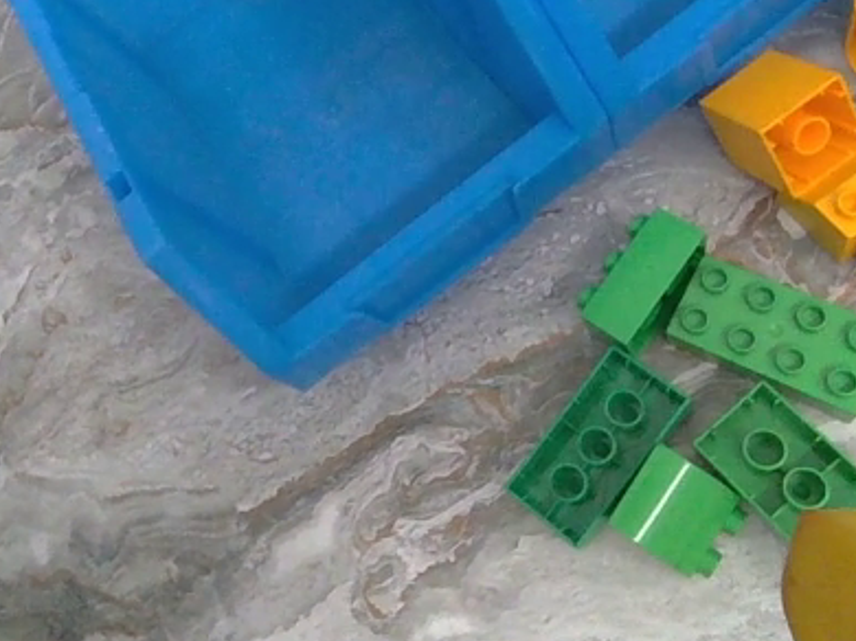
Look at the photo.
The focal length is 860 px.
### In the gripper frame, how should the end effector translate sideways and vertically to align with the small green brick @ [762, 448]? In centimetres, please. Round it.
14 to the right, then 11 down

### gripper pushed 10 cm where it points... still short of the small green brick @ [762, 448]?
yes

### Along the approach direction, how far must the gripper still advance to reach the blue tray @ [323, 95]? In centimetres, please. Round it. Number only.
33

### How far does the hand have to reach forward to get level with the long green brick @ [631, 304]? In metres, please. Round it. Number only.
0.19

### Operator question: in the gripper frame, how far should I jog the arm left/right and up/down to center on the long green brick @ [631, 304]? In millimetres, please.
97 to the right, then 76 down

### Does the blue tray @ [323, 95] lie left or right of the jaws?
left

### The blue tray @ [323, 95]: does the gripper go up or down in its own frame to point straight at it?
down

